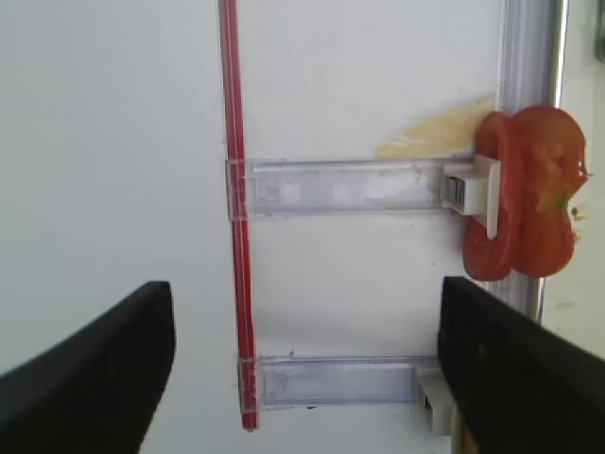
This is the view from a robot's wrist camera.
**Question:** Jaw opening for the pale yellowish scrap at (430, 144)? I need it in m. Number only.
**Answer:** 0.023

**Question:** What's the range from the camera to the pale yellowish scrap at (430, 144)? I need it in m. Number only.
**Answer:** 0.286

**Question:** What is the Euclidean distance between the pale yellowish scrap at (430, 144) and the tomato slices at (525, 218)? I need it in m. Number only.
**Answer:** 0.070

**Question:** What is the longest measurement of the pale yellowish scrap at (430, 144)? I need it in m. Number only.
**Answer:** 0.065

**Question:** What depth would a depth sensor at the camera report for the tomato slices at (525, 218)? I need it in m. Number only.
**Answer:** 0.253

